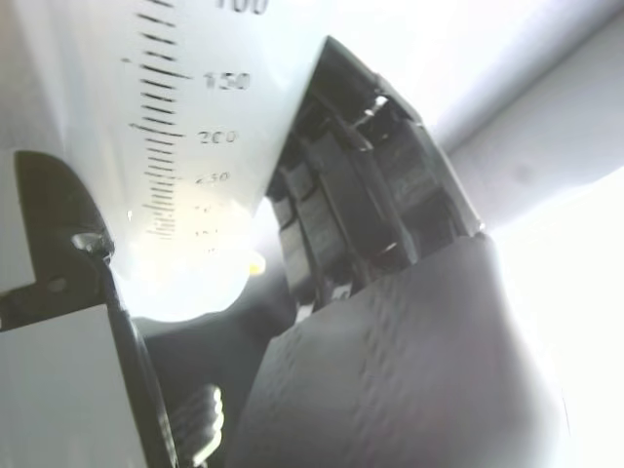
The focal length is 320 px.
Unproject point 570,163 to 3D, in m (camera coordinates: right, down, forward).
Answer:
(0.211, -0.076, 0.283)

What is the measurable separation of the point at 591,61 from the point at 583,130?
57 millimetres

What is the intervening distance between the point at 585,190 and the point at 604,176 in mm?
17

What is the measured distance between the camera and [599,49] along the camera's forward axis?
0.865 feet

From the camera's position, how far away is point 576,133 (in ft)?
0.915

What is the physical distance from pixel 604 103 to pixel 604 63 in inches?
1.33

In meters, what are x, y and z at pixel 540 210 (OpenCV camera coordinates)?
(0.197, -0.037, 0.305)

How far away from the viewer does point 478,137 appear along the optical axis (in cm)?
35.1

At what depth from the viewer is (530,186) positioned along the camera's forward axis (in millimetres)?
311

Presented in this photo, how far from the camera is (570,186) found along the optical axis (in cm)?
28.5

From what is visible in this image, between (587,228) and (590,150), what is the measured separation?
0.067 metres

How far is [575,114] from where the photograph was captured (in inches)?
10.96

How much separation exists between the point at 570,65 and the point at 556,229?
0.146 meters

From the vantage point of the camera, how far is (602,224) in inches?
10.61

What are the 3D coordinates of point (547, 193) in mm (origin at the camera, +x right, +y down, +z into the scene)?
(200, -52, 300)

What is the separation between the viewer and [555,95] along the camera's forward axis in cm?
29.1

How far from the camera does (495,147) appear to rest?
0.336 m
